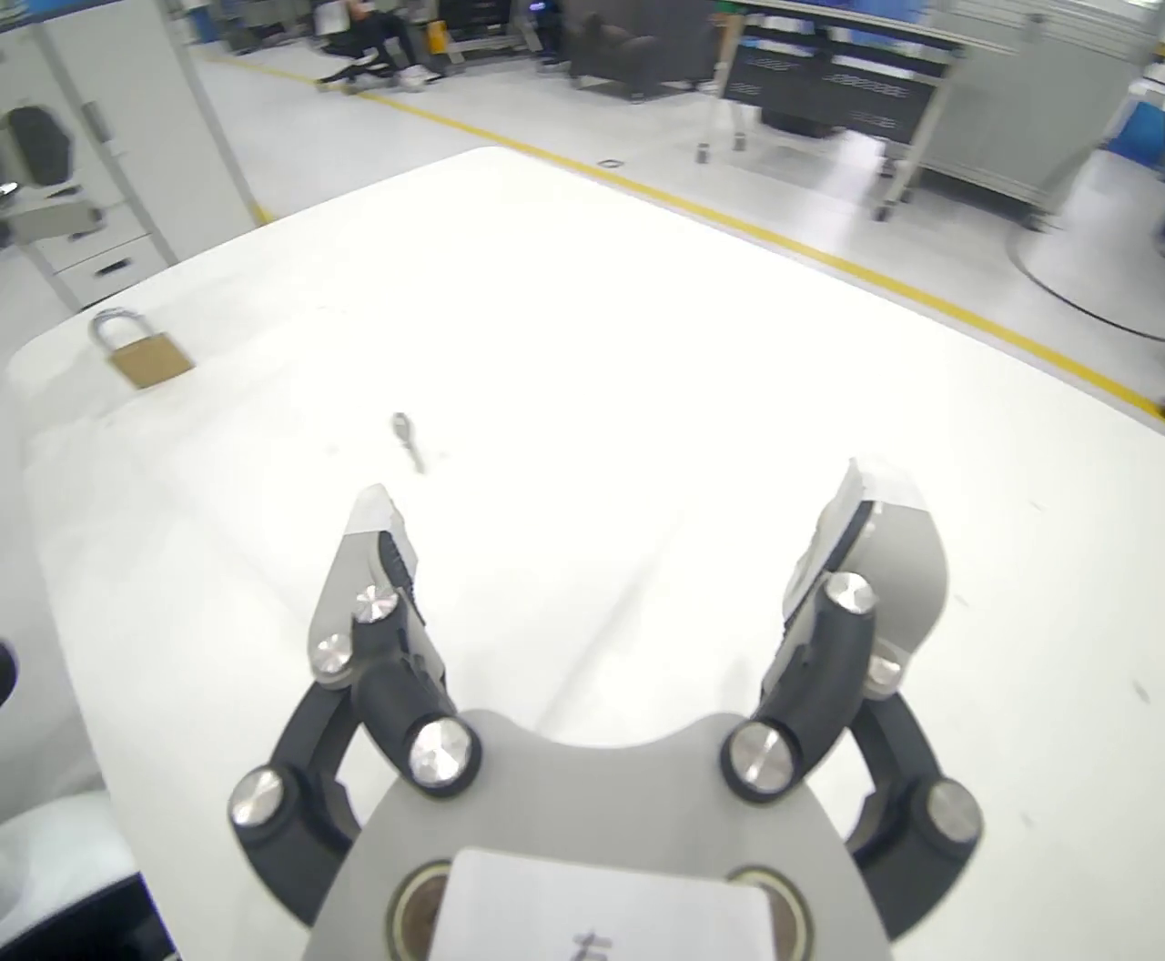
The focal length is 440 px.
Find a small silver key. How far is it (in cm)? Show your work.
Position in the image: (407, 439)
Endpoints: (398, 413), (414, 467)
Span in the image = √((414 - 398)² + (467 - 413)²) = 56 px
Real span ≈ 3.6 cm
Depth = focal length · real span / span in the image = 440 · 3.6 / 56 = 28.3 cm
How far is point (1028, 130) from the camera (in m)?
1.84
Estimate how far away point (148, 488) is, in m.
0.26
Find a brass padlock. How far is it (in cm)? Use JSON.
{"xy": [144, 352], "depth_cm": 30.5}
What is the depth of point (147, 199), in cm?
147.9
